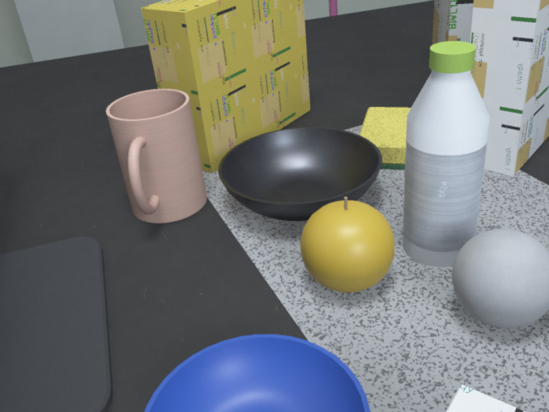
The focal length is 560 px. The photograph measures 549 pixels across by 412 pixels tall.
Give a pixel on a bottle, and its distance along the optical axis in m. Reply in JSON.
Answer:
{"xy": [444, 158], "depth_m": 0.400}

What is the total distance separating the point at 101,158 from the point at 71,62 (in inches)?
17.70

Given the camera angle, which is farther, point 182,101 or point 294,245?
point 182,101

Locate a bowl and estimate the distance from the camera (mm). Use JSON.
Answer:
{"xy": [299, 170], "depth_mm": 592}

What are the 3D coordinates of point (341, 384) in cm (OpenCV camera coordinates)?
(4.0, 10.5, 33.4)

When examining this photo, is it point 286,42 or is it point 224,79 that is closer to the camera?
point 224,79

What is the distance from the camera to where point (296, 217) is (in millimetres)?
488

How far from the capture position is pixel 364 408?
30.8 cm

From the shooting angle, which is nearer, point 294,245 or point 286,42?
point 294,245

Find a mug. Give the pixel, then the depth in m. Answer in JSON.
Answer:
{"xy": [158, 154], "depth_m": 0.506}

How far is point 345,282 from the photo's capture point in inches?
15.95

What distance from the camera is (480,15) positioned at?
0.504 m

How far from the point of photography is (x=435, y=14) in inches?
30.36

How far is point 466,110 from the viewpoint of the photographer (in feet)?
1.271

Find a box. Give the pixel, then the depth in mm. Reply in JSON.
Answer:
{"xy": [231, 66], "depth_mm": 600}

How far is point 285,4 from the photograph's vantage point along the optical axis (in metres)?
0.647

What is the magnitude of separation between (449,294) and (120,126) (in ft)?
1.011

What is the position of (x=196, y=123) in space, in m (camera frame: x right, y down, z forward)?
(-0.082, -0.087, 0.594)

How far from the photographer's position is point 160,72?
0.591 m

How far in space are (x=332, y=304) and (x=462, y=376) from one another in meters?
0.107

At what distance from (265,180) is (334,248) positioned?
0.197 meters
